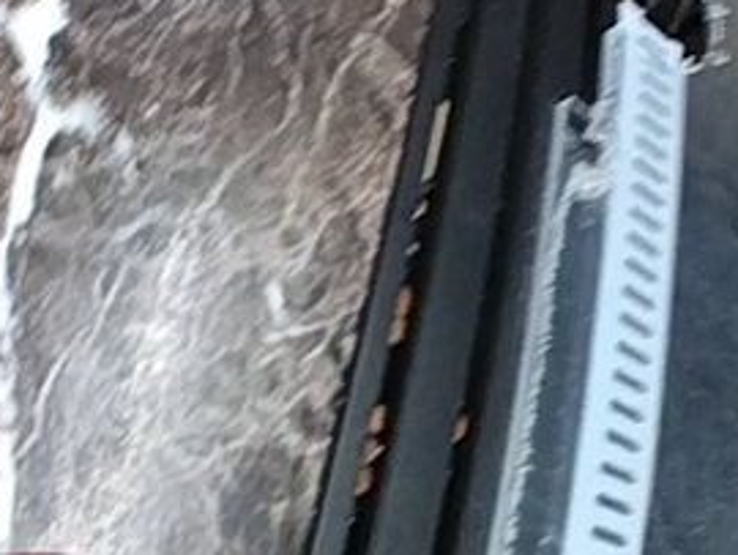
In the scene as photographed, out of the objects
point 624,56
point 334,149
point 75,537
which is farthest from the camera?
point 624,56

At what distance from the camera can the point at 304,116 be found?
0.865 feet

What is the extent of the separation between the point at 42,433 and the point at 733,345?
27.3 centimetres

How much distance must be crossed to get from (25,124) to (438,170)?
130 mm

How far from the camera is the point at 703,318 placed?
0.351 metres

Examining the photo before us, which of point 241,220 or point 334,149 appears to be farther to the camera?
point 334,149

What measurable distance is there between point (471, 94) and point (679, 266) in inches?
4.36

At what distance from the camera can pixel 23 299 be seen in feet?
0.669

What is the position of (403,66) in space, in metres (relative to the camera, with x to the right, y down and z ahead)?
(0.011, -0.066, 0.291)

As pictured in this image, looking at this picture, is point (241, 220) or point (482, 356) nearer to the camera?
point (241, 220)

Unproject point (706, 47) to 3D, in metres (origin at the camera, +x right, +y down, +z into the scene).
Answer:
(0.157, -0.106, 0.408)

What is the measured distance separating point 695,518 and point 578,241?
0.111 meters

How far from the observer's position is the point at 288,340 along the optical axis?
9.56 inches

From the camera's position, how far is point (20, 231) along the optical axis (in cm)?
20.7

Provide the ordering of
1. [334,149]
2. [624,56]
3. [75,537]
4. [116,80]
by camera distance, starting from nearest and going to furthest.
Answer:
[75,537] < [116,80] < [334,149] < [624,56]

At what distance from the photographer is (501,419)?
0.278m

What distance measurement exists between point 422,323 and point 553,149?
0.092 meters

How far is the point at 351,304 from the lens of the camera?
0.846 feet

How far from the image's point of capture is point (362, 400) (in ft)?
0.829

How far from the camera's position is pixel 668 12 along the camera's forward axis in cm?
39.6

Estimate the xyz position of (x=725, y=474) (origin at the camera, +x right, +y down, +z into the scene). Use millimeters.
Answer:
(137, 75, 338)

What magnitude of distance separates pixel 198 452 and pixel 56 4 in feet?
0.392

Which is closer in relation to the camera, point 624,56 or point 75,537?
point 75,537
